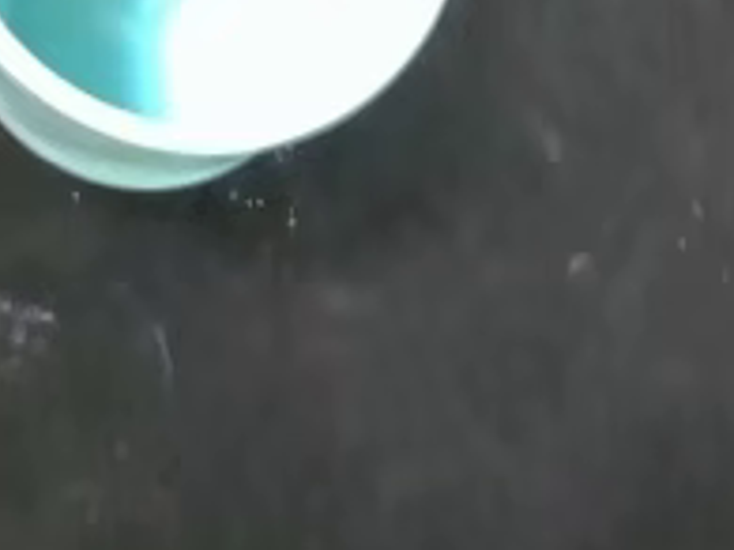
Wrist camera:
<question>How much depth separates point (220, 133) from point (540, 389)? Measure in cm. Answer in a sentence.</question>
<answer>The difference in camera distance, point (540, 389) minus point (220, 133), is 11.3cm.</answer>
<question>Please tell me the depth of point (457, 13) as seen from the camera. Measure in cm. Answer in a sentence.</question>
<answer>In this image, the depth of point (457, 13) is roughly 29.1cm.</answer>
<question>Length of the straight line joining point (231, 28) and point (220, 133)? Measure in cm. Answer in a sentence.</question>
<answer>The vector from point (231, 28) to point (220, 133) has a length of 9.1cm.</answer>
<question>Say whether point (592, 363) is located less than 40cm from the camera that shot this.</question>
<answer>Yes</answer>
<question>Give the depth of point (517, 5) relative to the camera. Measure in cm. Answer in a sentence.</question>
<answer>Point (517, 5) sits 29.6cm from the camera.</answer>
